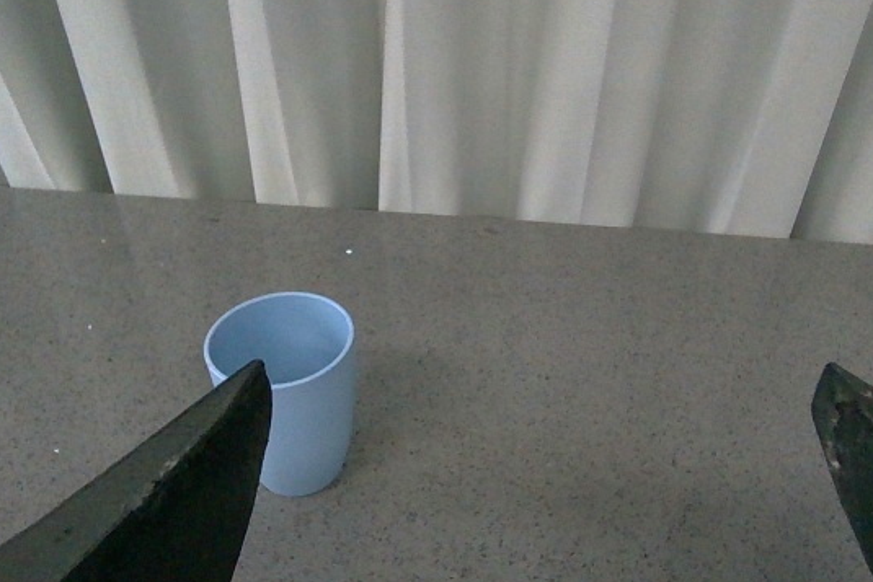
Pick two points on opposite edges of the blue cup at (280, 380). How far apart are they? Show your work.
Actual span ~ 11.8 cm
Edges: (280, 292), (280, 493)
Span in the image = 493 - 292 = 201 px
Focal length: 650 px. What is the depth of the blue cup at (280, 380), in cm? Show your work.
Distance from the camera = focal length * actual span / span in the image = 650 * 11.8 / 201 = 38.2 cm
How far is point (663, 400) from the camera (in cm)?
46.9
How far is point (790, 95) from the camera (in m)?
0.577
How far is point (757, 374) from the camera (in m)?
0.496
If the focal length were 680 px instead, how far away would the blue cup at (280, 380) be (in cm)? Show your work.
Distance from the camera = focal length * actual span / span in the image = 680 * 11.8 / 201 = 39.9 cm
